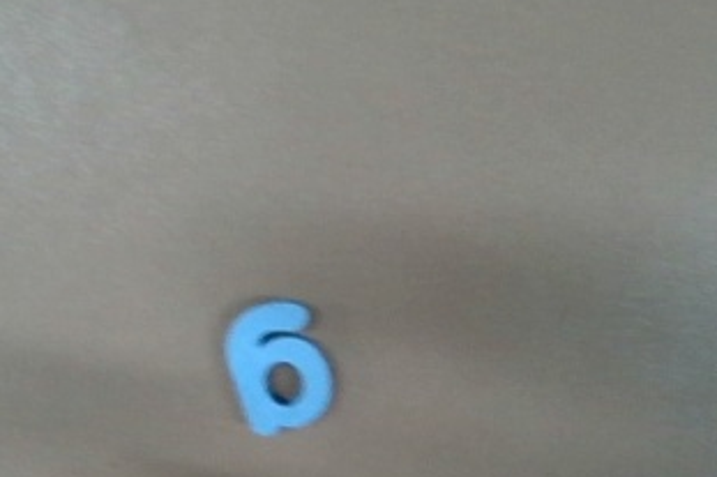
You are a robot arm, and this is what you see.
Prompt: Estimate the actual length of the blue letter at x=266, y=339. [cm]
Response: 3.4 cm.

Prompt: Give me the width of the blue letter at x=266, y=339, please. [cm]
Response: 2.4 cm.

